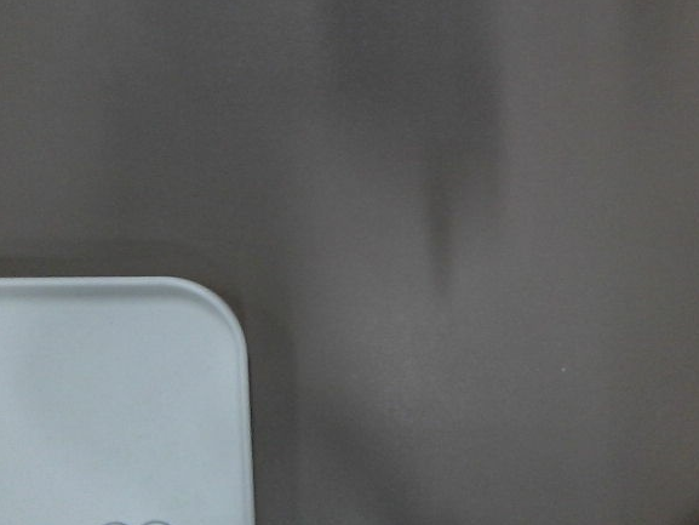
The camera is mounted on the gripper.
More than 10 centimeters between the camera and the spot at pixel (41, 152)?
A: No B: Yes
B: Yes
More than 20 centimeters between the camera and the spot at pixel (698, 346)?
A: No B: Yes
B: Yes
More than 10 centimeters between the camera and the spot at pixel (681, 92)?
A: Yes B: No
A: Yes
